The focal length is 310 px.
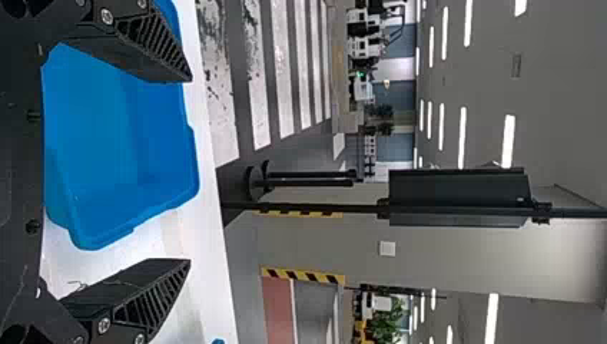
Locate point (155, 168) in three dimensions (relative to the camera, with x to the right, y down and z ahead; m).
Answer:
(-0.257, -0.004, 0.535)

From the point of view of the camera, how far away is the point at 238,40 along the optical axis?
249.0 cm

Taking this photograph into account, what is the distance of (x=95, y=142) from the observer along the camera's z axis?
17.01 inches

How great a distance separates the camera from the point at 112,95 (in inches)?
18.17

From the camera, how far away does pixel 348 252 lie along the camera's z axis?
266.5 cm

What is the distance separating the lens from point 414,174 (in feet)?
5.790

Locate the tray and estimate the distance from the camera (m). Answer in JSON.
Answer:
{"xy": [108, 136], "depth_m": 0.453}

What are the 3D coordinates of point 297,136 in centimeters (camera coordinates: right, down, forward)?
(-9.1, -45.6, 416.5)

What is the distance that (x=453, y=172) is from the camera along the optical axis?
1721 millimetres

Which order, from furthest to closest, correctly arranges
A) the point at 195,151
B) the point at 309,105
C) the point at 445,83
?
1. the point at 445,83
2. the point at 309,105
3. the point at 195,151

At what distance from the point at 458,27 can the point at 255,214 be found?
6316 mm

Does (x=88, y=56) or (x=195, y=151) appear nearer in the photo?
(x=88, y=56)

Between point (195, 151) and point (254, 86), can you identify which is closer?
point (195, 151)

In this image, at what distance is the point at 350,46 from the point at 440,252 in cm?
777.0

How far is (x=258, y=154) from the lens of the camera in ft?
9.583

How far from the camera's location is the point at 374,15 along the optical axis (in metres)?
9.258

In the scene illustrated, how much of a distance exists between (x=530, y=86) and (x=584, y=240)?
6.427ft

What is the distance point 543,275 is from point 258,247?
2298 mm
